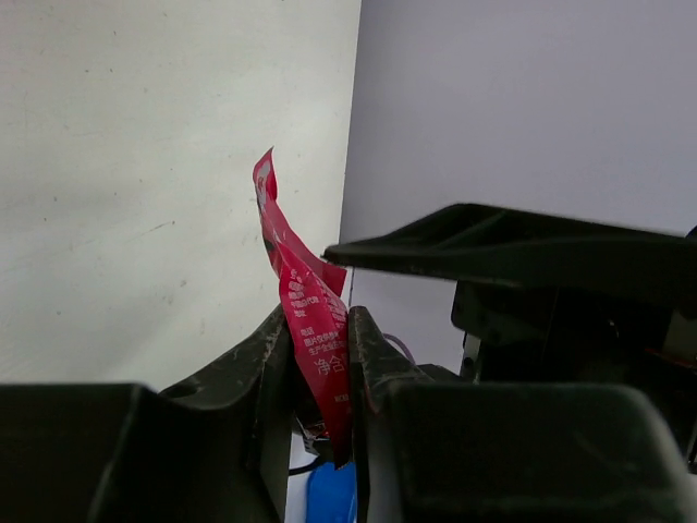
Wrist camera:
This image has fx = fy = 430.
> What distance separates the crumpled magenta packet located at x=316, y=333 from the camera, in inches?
4.6 in.
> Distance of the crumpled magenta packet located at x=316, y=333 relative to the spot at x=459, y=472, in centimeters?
8.8 cm.
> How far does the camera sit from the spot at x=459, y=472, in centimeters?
3.0 cm.
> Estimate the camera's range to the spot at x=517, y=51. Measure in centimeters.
50.5 cm.
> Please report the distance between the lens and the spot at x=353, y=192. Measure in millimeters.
647 mm.
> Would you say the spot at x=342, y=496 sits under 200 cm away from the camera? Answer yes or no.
Yes.
